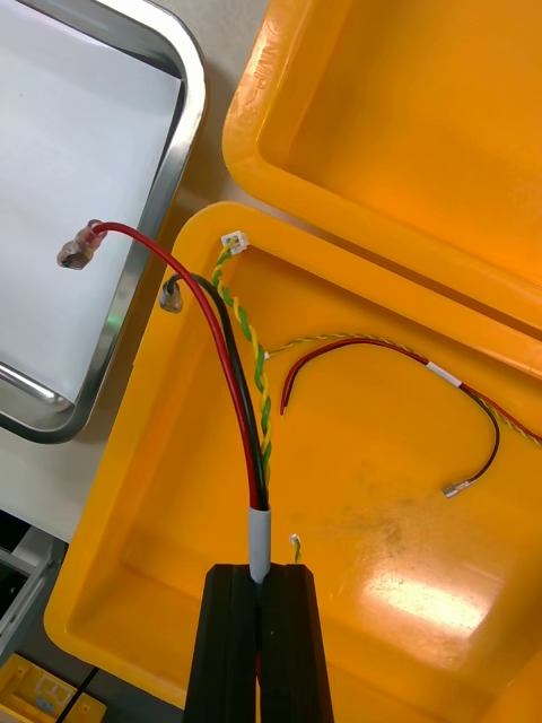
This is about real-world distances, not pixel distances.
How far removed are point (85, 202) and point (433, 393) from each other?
0.789 ft

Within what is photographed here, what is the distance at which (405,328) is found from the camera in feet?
0.857

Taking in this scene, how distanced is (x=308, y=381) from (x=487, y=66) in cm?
18.9

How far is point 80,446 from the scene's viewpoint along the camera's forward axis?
0.324 meters

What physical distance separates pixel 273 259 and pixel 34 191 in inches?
6.03

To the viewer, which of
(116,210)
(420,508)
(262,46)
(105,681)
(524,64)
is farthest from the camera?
(105,681)

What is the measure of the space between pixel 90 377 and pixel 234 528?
14.7 centimetres

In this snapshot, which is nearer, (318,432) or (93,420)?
(318,432)

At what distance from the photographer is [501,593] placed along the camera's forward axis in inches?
11.91

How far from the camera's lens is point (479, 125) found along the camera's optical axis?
22.6cm

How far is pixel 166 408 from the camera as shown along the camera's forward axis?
0.894 ft

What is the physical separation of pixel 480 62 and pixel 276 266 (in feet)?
0.469

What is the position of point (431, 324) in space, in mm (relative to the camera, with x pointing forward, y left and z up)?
(196, -75, 16)

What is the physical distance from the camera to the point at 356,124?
23.5 centimetres

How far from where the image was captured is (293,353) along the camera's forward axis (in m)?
0.275

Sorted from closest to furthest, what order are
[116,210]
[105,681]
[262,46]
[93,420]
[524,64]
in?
[262,46]
[524,64]
[116,210]
[93,420]
[105,681]

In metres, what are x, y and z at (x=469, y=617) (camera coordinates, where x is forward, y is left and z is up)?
(0.312, -0.147, -0.182)

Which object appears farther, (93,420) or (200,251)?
(93,420)

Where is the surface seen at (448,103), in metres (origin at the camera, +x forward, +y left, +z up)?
(0.226, -0.096, 0.132)

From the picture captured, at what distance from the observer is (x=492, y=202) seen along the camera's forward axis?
235 mm

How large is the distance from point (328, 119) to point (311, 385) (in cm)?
15.1

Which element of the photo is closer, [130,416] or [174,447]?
[130,416]

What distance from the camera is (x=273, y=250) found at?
0.646 feet
